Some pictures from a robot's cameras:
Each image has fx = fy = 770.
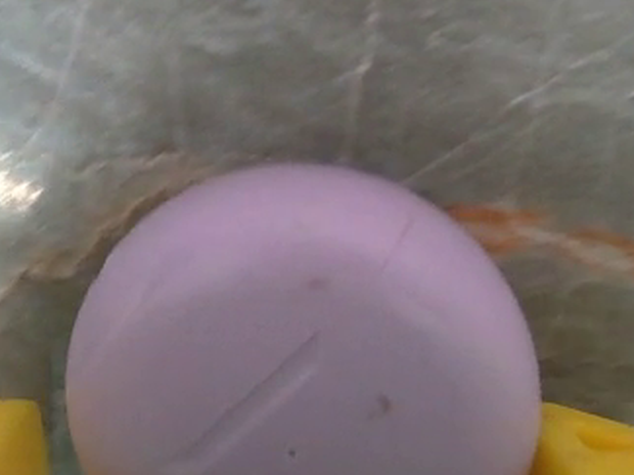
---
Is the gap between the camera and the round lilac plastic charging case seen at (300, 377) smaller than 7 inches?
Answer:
yep
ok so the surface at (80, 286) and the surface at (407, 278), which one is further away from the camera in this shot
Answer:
the surface at (80, 286)
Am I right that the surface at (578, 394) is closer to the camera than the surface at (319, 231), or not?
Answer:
nope
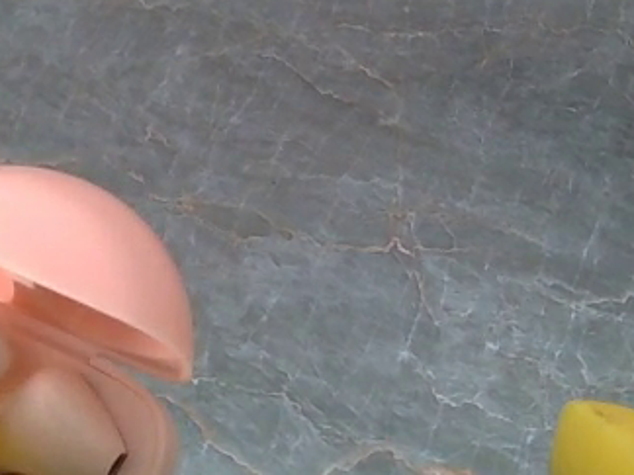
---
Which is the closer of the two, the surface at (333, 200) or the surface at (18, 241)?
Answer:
the surface at (18, 241)
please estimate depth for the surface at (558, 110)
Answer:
about 14.6 inches
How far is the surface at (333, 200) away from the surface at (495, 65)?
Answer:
about 4.2 inches
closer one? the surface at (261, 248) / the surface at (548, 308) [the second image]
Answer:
the surface at (548, 308)
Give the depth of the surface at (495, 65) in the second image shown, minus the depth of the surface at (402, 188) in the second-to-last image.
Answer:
12.1 inches
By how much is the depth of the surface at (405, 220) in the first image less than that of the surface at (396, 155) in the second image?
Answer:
12.5 inches
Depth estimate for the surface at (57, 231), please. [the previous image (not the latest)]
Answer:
about 3.6 inches
